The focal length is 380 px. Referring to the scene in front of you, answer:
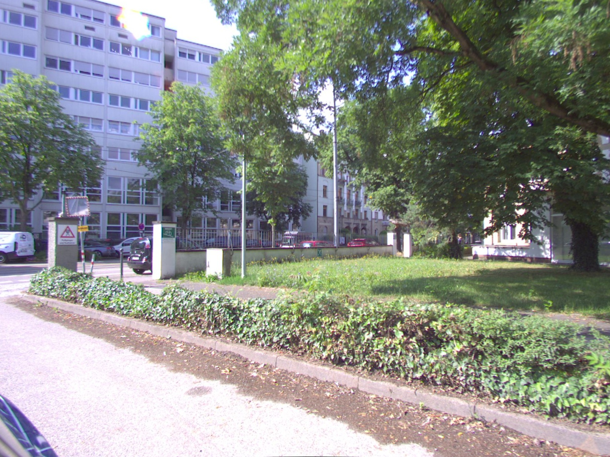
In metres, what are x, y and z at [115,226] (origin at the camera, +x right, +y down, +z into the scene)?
(-19.59, -0.18, 39.91)

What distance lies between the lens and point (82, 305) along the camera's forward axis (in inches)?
278

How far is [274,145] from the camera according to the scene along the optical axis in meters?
7.41

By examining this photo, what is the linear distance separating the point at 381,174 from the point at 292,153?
23491 millimetres

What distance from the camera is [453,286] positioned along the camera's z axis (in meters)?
9.24

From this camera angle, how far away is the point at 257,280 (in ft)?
37.5

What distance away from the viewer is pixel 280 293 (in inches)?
379

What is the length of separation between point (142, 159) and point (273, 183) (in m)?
18.0

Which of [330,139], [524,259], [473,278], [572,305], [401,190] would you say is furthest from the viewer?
[401,190]

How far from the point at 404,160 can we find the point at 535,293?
423cm

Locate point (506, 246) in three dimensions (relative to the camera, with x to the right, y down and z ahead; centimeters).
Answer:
(1317, 116, 2448)

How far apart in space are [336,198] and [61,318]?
62630 mm

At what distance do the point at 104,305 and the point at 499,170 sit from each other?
9.93 m

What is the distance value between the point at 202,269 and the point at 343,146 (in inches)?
336

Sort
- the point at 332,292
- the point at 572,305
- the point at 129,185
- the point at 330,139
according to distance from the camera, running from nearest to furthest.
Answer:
the point at 330,139
the point at 572,305
the point at 332,292
the point at 129,185

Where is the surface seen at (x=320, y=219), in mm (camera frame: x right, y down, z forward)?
(2649, -1554, 64464)

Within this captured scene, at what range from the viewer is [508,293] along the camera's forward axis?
812 centimetres

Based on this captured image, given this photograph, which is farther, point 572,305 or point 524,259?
point 524,259

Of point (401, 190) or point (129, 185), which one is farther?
point (129, 185)

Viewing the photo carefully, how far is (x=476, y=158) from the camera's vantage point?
33.6 feet

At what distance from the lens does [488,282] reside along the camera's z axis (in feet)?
33.8

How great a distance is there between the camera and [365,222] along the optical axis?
7298 cm

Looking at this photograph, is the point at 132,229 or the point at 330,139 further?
the point at 132,229
